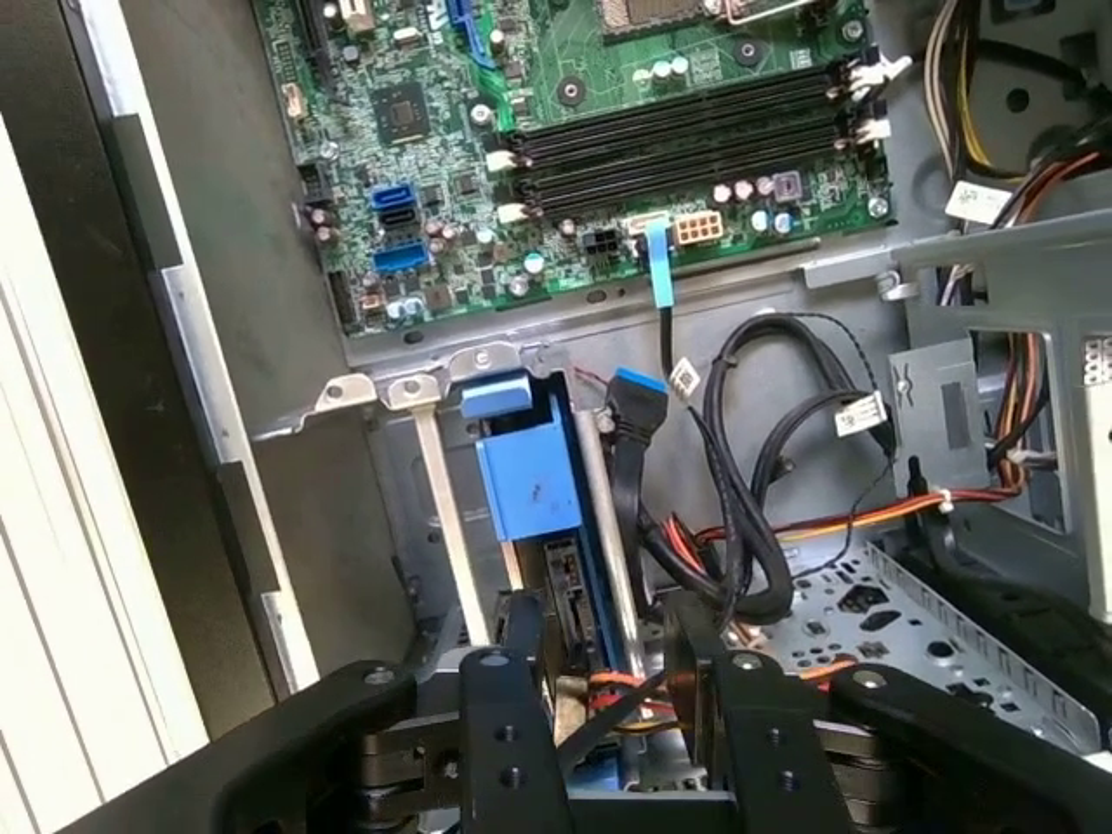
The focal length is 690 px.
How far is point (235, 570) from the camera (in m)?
0.158
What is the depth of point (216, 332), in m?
0.156
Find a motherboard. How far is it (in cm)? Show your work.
Pixel: (496, 148)
Edges: (298, 168), (885, 119)
Span in pixels = √((885 − 298)² + (168 − 119)²) = 589 px
Physical span ≈ 24.2 cm
Distance from the camera = focal length × physical span ÷ span in pixels = 690 × 24.2 ÷ 589 = 28.3 cm
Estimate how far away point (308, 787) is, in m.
0.092
